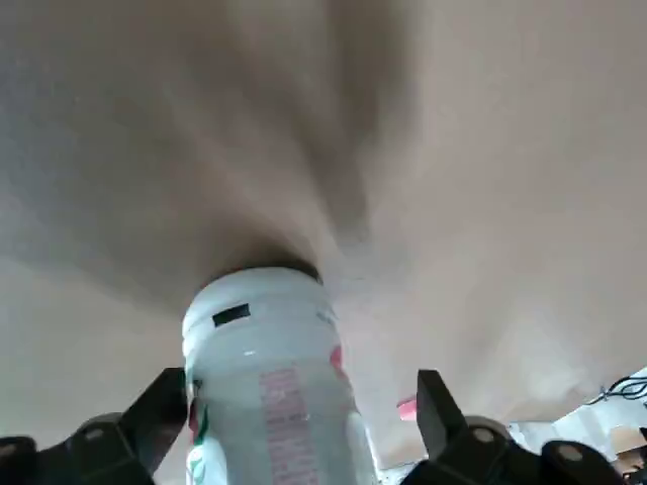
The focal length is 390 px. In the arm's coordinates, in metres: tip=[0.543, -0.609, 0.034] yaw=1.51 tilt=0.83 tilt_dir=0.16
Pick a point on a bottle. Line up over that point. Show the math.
Bottle: at (269, 384)
Spot straight below the gripper: (287, 294)
Error right in the picture ≈ -0.012 m
Error up in the picture ≈ 0.027 m (measured in the arm's xy plane; from this camera angle, the point appears below the landing spot)
Picture right, in the arm's axes = (cos(yaw), sin(yaw)) = (cos(1.51), sin(1.51)) = (0.061, 0.998)
Picture up, in the arm's axes = (-sin(yaw), cos(yaw)) = (-0.998, 0.061)
Move = error right · picture right + error up · picture up = -0.012 · (0.061, 0.998) + 0.027 · (-0.998, 0.061) = (-0.028, -0.010) m
Target = tip + move = (0.543, -0.609) + (-0.028, -0.010) = (0.515, -0.619) m
Length of the move = √((-0.028)² + (-0.010)²) = 0.030 m
Already lined up (within 0.02 m)? 0.030 ≥ 0.02, so no
